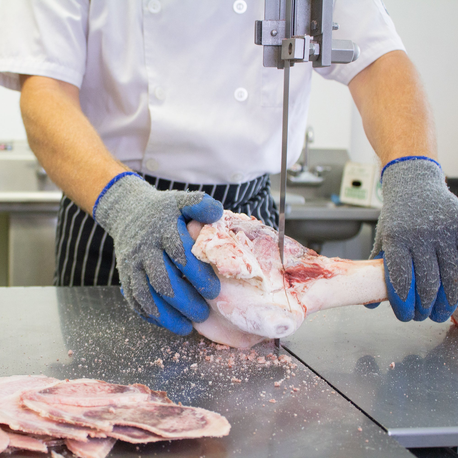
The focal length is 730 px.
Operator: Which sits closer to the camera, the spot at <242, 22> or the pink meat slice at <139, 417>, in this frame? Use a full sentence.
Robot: When the spot at <242, 22> and the pink meat slice at <139, 417> are compared by distance to the camera, the closer is the pink meat slice at <139, 417>.
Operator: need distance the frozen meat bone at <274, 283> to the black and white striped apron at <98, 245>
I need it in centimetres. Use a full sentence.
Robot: The real-world distance between the frozen meat bone at <274, 283> and the black and white striped apron at <98, 245> is approximately 40.7 cm.
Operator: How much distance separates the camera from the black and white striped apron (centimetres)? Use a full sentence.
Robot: From the viewpoint of this photo, the black and white striped apron is 124.2 cm away.
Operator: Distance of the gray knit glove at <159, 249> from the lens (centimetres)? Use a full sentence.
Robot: The distance from the camera to the gray knit glove at <159, 249> is 87.6 cm.
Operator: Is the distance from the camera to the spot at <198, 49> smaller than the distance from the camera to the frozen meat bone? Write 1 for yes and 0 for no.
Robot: 0
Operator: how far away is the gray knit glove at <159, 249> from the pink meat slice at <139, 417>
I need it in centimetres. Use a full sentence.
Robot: Between the pink meat slice at <139, 417> and the gray knit glove at <159, 249>, the distance is 20.9 cm.
